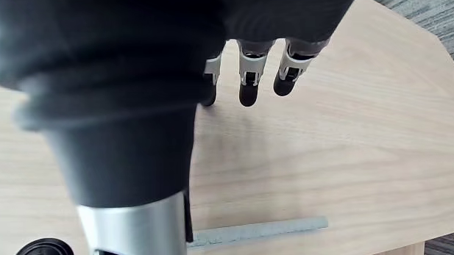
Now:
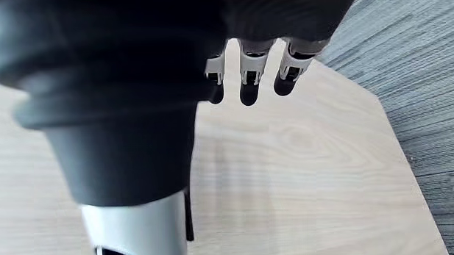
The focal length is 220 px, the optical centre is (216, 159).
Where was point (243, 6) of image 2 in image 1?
on the gripper
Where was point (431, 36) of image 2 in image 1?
out of view
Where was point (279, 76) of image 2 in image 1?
on the gripper
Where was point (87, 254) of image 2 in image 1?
hidden
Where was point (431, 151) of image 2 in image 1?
out of view
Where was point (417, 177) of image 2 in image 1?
out of view
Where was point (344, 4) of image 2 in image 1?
on the gripper
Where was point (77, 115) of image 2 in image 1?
on the gripper
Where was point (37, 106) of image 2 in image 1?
on the gripper
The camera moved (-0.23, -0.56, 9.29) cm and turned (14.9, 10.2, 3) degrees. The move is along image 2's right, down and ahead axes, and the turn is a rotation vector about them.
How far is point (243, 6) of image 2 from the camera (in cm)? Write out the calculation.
Same point in image 1: it moves with the camera, so can't triangulate
Depth by eye ≈ 6.7 cm
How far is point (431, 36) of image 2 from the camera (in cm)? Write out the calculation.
Same point in image 1: out of view, so can't triangulate
Depth by eye ≈ 54.2 cm
